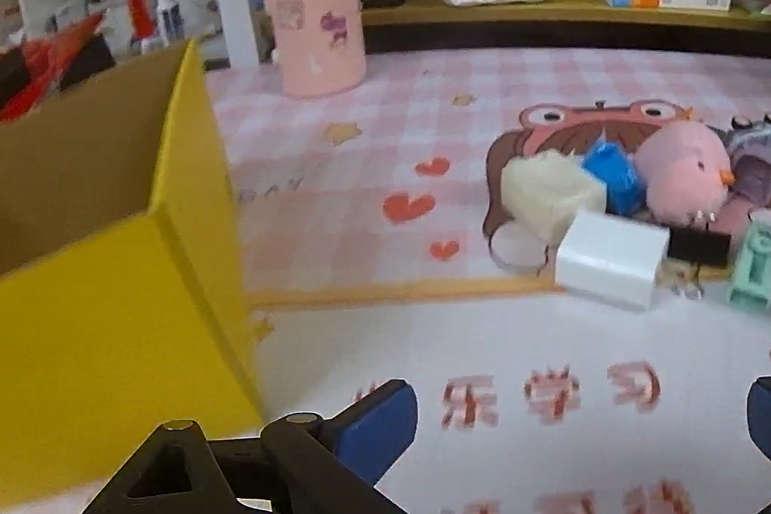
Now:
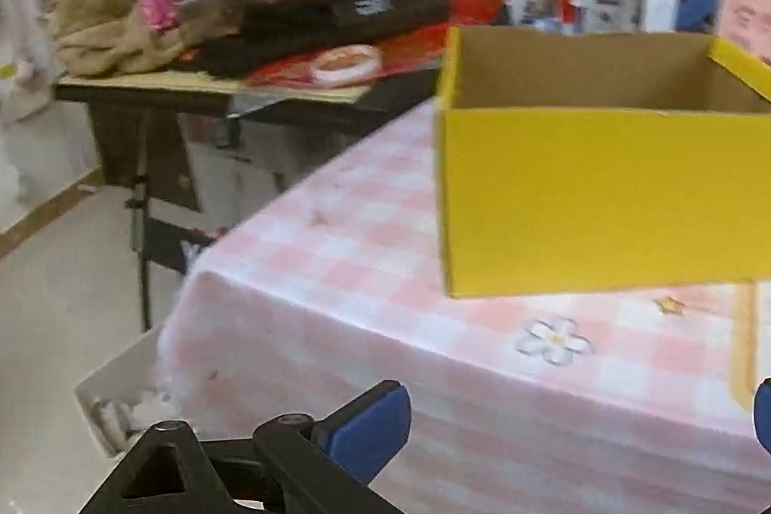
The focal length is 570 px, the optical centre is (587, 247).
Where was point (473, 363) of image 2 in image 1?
out of view
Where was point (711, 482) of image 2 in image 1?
out of view
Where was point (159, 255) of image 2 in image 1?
out of view
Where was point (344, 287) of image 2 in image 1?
out of view
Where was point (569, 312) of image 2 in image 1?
out of view
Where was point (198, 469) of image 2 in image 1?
on the gripper
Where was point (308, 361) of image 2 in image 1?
out of view
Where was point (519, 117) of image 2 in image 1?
out of view
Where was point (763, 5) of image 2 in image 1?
out of view
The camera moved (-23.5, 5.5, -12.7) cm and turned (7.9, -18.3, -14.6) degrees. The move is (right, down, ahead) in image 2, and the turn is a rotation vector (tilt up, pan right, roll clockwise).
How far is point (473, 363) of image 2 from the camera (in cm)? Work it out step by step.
Same point in image 1: out of view, so can't triangulate
Depth ≈ 29.0 cm
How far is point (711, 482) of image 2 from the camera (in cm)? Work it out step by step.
Same point in image 1: out of view, so can't triangulate
Depth ≈ 27.3 cm
